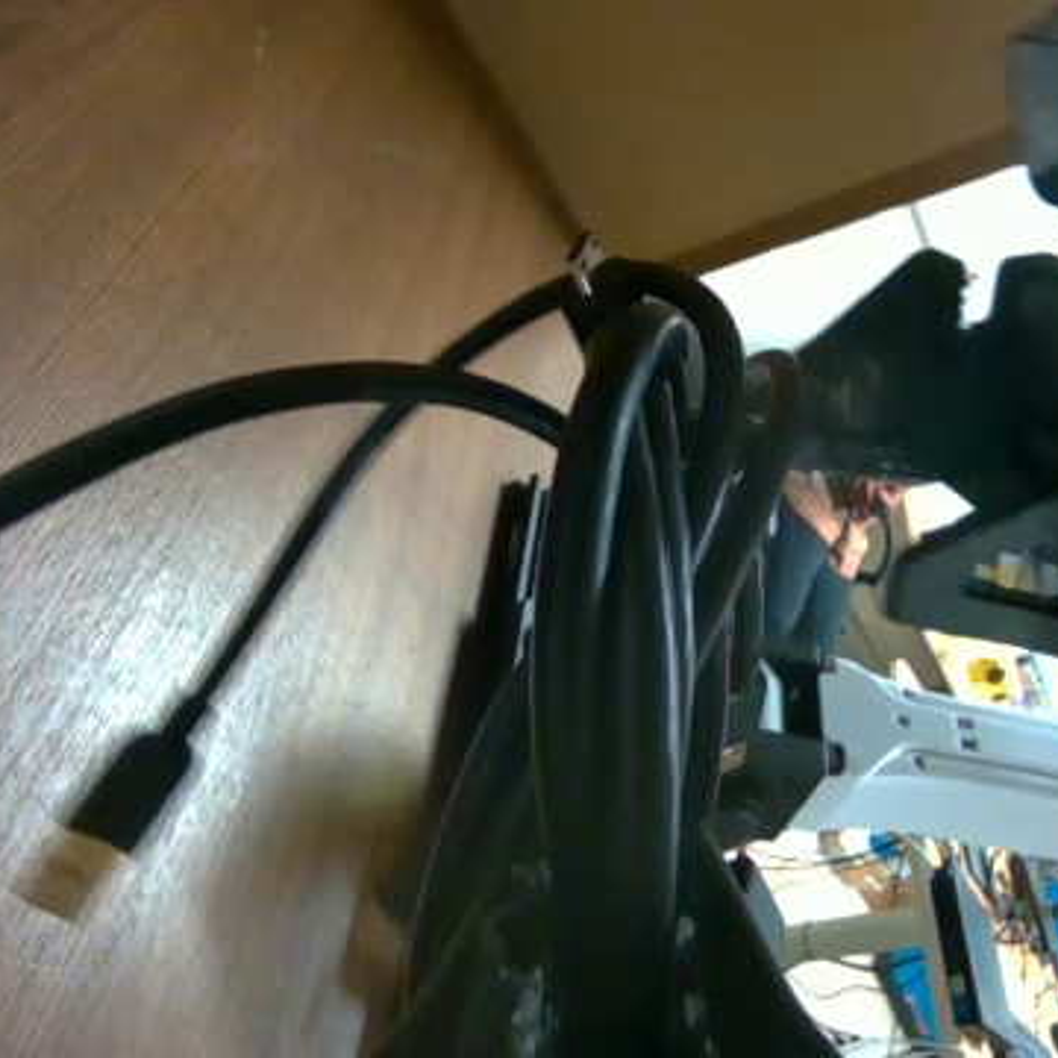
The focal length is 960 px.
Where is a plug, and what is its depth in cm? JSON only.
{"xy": [121, 806], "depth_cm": 30.1}
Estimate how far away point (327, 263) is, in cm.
48.6
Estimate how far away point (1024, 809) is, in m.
0.401
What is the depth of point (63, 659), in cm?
29.8
